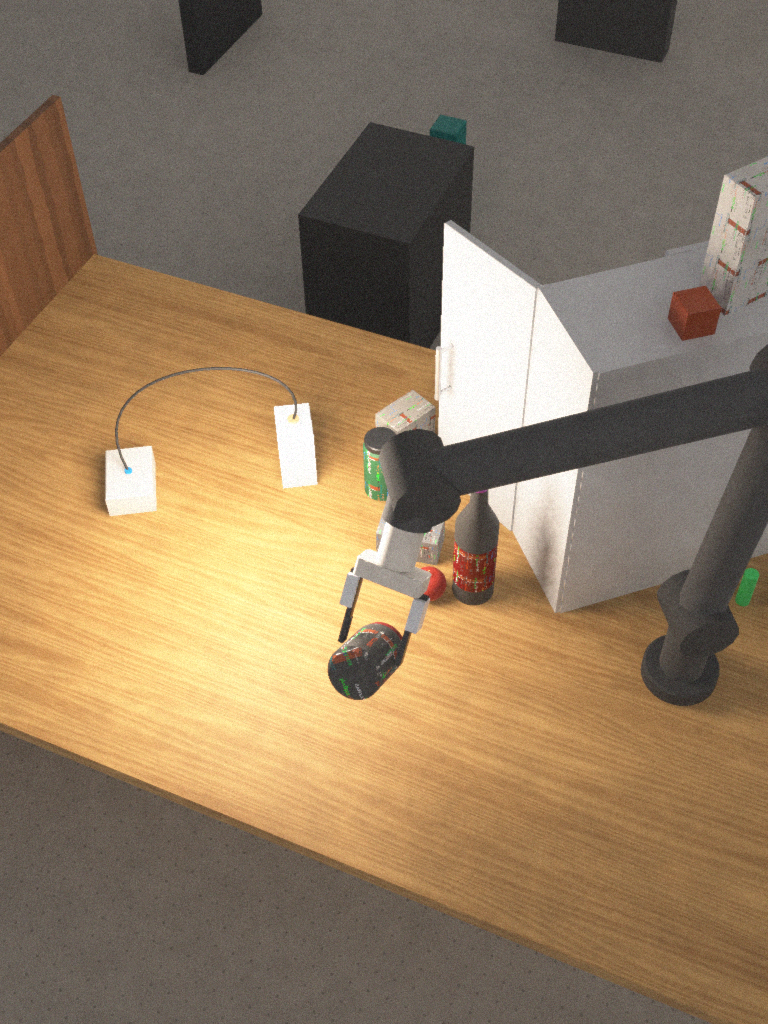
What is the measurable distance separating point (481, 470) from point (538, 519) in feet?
1.563

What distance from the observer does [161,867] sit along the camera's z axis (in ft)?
8.939

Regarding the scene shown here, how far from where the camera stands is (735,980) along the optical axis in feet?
5.949

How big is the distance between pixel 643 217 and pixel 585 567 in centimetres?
236.6

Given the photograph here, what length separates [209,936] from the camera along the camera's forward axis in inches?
103.32

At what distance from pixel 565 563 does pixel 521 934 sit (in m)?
0.615

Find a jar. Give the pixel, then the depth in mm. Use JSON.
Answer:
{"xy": [365, 661], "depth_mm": 1834}

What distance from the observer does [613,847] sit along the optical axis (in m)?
1.948

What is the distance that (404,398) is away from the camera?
238.3 centimetres

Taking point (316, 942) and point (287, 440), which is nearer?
point (287, 440)

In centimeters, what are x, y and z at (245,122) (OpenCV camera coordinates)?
(-51.0, -143.4, 458.3)

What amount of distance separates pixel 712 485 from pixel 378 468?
613 millimetres

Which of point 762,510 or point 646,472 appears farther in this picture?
point 646,472

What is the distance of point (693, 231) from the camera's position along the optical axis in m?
4.135

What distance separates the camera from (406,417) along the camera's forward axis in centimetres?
235.0

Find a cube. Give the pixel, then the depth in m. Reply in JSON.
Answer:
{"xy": [694, 313], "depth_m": 1.787}

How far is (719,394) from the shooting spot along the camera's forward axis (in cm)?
163.7

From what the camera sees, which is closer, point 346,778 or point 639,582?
point 346,778

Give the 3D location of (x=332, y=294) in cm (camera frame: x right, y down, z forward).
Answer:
(-14.7, -62.0, 355.0)
